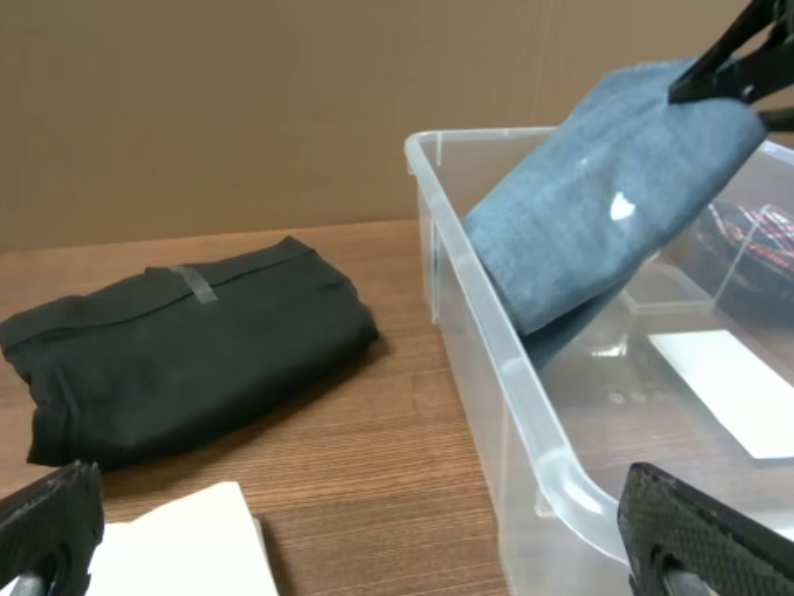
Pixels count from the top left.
**Question:** To spot the container at 619,406 near the beginning of an edge-to-edge sweep of the photo, should the sweep begin at the left or right edge?
**Answer:** right

**Question:** Imagine arms parked at each side of the frame. Which arm, right or left, would need to stretch more to reach the denim at 612,187?
**Answer:** left

**Question:** Turned upside down by a half turn, would the image show the denim at 612,187 in its left half?
**Answer:** yes

